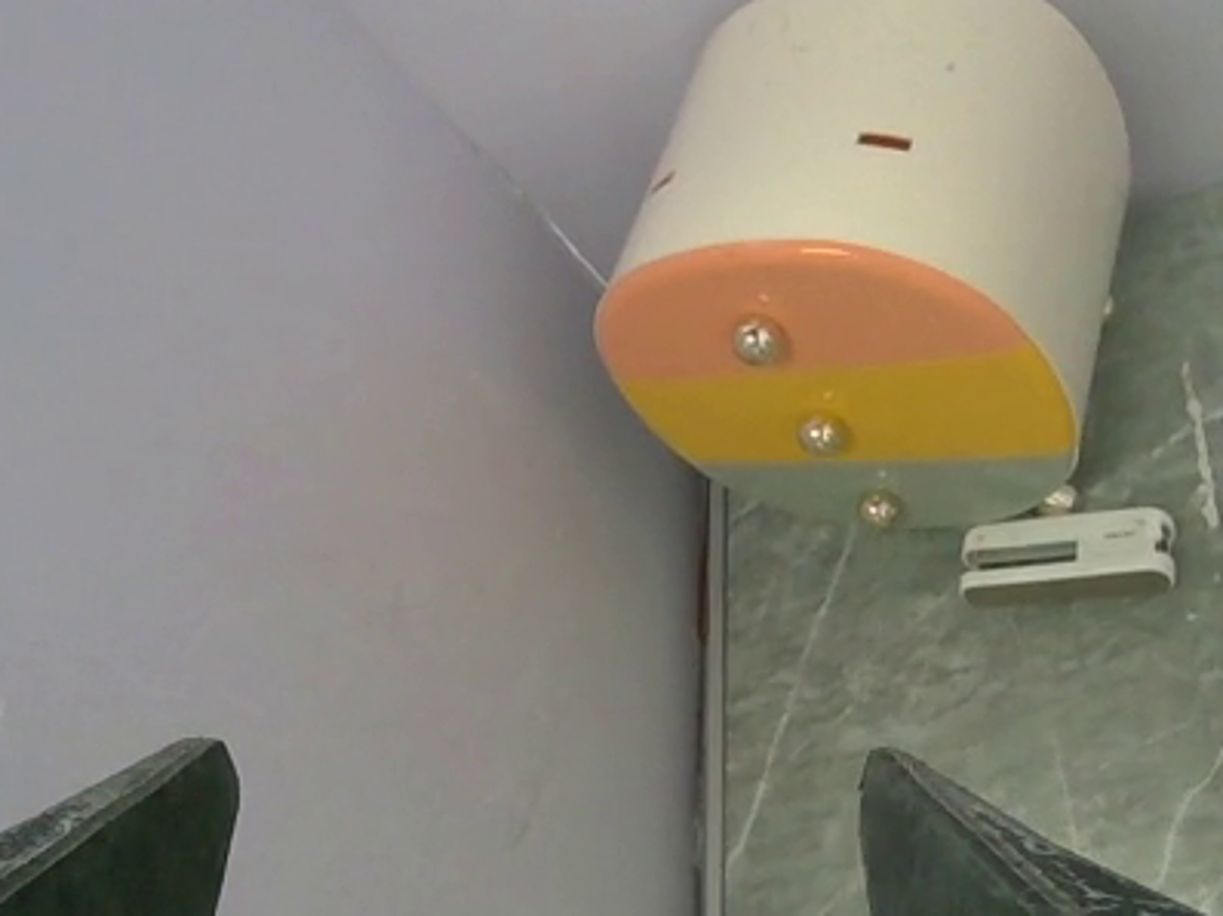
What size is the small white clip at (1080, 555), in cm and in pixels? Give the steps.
Real size ≈ 10.0 cm
Endpoints: (967, 563), (1173, 549)
Size in the image = √((1173 − 967)² + (563 − 549)²) = 206 px
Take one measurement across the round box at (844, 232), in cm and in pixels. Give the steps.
Real size ≈ 22.3 cm
Endpoints: (646, 194), (1108, 283)
Size in the image = √((1108 − 646)² + (283 − 194)²) = 470 px
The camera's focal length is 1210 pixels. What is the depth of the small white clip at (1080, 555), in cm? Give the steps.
Distance from the camera = focal length × real size ÷ size in the image = 1210 × 10.0 ÷ 206 = 58.7 cm
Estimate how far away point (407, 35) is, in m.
0.638
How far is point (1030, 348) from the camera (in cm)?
50.7
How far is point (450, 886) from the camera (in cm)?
53.1
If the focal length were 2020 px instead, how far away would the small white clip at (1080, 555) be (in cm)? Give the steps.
Distance from the camera = focal length × real size ÷ size in the image = 2020 × 10.0 ÷ 206 = 98.1 cm
